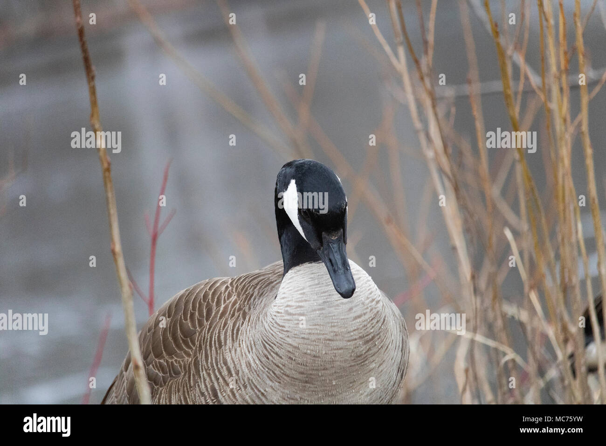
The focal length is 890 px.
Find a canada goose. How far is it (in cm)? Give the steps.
Location: (280, 320)
Edges: (103, 402), (367, 276)
Size in the image = √((367 - 103)² + (402 - 276)²) = 293 px
Physical size ≈ 28.0 cm
Distance = focal length · physical size / size in the image = 890 · 28.0 / 293 = 85.1 cm
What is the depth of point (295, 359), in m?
0.84
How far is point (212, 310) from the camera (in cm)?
95.0
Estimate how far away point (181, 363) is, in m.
0.94
